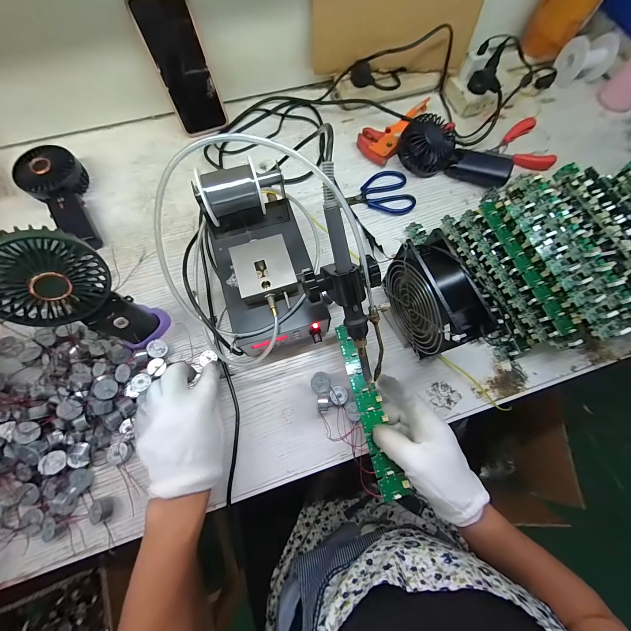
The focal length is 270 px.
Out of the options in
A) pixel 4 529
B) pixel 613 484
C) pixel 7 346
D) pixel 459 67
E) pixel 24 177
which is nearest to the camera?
pixel 4 529

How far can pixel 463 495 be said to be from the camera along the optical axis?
10.24 inches

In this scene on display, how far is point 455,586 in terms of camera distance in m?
0.222

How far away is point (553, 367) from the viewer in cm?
36.4

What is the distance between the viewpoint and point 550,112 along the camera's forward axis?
494 millimetres

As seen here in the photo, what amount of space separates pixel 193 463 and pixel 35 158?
0.501 metres

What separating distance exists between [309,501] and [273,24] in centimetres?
85.1

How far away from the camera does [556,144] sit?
0.472 meters

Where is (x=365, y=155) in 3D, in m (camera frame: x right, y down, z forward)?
(0.085, -0.270, 0.461)

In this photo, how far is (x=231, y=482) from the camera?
314mm

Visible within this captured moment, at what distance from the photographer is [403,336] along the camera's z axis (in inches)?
14.43

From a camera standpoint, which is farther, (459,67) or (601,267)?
(459,67)

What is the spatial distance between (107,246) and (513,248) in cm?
57.0

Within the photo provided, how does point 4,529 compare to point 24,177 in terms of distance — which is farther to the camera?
point 24,177

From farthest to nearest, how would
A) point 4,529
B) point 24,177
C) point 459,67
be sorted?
point 459,67
point 24,177
point 4,529

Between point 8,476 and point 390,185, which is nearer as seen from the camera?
point 8,476

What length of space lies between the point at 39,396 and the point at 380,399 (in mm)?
394

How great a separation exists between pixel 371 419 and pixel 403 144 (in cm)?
41.5

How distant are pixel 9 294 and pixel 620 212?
2.255 ft

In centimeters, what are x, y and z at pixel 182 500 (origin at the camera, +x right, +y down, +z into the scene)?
(-12.6, 17.5, 25.9)

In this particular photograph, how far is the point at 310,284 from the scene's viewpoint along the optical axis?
25.7cm

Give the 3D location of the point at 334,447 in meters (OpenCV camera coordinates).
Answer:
(0.023, 0.161, 0.333)

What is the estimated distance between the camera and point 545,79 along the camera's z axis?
49.6 centimetres
